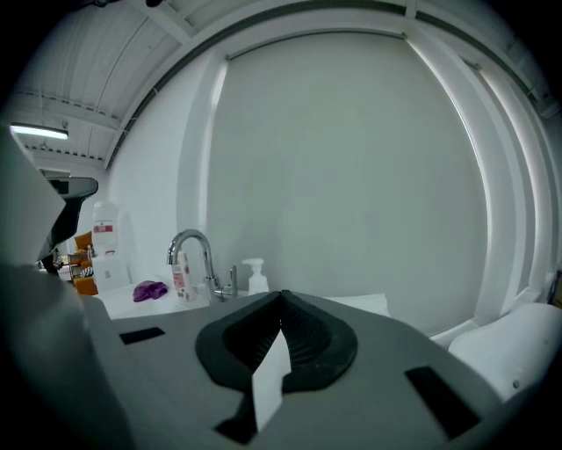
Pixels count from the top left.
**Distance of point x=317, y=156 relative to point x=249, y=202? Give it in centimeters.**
Point x=249, y=202 and point x=317, y=156 are 33.4 cm apart.

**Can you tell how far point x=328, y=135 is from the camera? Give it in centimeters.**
Point x=328, y=135 sits 45.1 cm from the camera.

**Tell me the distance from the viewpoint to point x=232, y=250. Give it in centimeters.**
Along the camera's viewing axis, point x=232, y=250 is 59.1 cm out.

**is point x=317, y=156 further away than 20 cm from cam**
Yes.

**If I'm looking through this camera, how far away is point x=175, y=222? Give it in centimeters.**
The camera sees point x=175, y=222 at a depth of 48.9 cm.

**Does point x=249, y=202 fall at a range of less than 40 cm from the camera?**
No.

